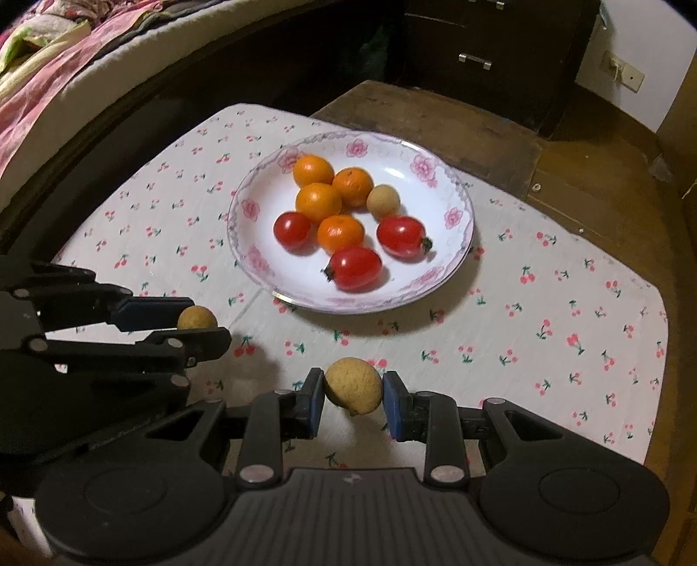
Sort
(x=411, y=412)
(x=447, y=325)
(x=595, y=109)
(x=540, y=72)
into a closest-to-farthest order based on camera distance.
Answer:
(x=411, y=412), (x=447, y=325), (x=540, y=72), (x=595, y=109)

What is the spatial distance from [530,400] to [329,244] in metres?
0.181

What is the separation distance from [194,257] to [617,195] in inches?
40.57

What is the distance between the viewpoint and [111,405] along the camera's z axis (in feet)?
0.238

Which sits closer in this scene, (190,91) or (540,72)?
(190,91)

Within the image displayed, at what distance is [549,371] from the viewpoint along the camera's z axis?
200mm

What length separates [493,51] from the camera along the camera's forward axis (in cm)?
61.3

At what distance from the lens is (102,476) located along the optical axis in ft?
0.142

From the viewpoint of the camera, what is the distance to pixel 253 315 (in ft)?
0.751

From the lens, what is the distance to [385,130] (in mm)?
345

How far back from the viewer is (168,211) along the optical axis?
27.7 centimetres

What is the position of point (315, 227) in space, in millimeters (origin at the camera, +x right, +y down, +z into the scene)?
(-28, -59, 250)

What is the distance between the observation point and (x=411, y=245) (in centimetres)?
22.2

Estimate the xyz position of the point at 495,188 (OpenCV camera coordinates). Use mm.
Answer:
(136, -107, 272)

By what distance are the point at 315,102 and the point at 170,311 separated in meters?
0.673

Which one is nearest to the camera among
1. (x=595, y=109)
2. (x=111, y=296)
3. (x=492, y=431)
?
(x=492, y=431)

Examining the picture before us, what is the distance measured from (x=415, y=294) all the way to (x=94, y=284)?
18.1cm

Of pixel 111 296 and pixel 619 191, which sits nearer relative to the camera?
pixel 111 296

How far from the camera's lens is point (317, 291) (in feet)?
0.746

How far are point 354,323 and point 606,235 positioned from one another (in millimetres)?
742

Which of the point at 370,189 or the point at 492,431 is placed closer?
the point at 492,431

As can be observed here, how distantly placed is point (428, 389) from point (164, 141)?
449 mm

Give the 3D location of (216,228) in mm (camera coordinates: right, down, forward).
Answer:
(-120, -66, 267)
